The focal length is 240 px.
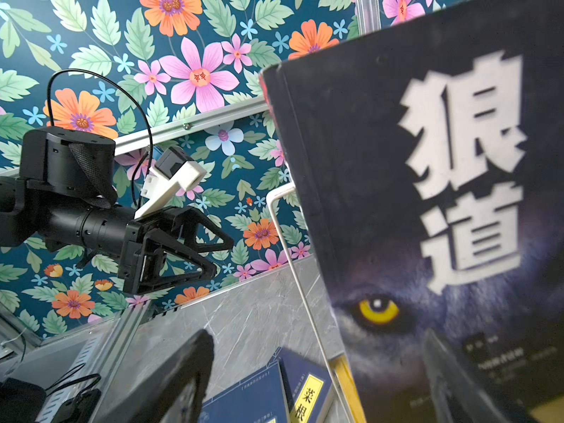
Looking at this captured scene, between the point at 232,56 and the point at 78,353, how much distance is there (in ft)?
2.440

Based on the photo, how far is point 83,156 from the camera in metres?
0.290

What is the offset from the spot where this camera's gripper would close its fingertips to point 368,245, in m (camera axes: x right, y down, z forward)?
(0.026, -0.034, 0.006)

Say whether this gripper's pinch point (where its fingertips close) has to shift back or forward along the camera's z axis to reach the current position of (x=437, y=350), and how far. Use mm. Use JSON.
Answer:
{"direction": "back", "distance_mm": 24}

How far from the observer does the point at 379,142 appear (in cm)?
8.8

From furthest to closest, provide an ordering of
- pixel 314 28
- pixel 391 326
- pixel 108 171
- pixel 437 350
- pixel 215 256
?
pixel 215 256 → pixel 314 28 → pixel 108 171 → pixel 391 326 → pixel 437 350

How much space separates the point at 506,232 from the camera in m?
0.095

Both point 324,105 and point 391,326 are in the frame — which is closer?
point 324,105

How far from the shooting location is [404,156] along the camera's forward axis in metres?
0.089

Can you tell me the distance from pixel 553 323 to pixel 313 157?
151 millimetres

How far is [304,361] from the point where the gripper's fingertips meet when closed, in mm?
374

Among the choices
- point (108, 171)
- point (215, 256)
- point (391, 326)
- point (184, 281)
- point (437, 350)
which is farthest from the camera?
point (215, 256)

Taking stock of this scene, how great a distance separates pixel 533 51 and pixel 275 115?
97 mm

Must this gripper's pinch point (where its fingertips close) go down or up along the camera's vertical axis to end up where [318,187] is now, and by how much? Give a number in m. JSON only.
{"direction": "up", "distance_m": 0.057}

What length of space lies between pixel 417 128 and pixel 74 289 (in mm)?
870

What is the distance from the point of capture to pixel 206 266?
0.292 m

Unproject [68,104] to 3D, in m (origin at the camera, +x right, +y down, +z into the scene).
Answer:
(-0.411, -0.198, 0.524)

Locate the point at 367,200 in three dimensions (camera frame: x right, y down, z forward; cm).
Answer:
(3.6, -0.4, 9.5)

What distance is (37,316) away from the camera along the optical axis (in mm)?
713

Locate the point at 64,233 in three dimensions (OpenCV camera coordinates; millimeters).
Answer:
(-244, 23, 310)

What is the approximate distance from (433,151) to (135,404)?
118mm

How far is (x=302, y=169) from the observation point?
0.306 ft

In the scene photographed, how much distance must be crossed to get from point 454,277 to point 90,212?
36.8 cm

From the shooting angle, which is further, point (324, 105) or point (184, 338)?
point (184, 338)

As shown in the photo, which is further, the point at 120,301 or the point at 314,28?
the point at 120,301

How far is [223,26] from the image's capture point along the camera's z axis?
0.487 m

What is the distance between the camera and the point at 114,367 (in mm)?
582
